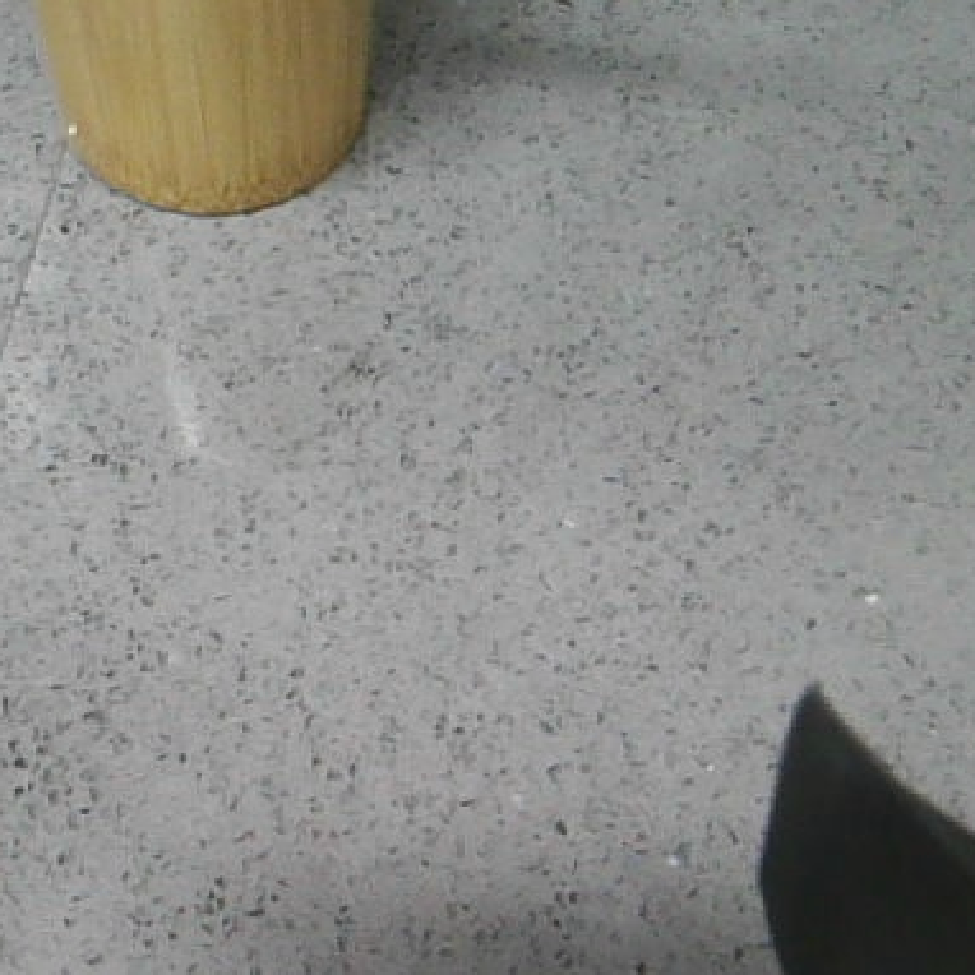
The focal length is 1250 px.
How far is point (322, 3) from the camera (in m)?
0.270
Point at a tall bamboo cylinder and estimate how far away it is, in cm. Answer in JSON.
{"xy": [205, 37], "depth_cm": 26.4}
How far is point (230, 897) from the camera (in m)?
0.239
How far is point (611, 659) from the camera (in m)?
0.262
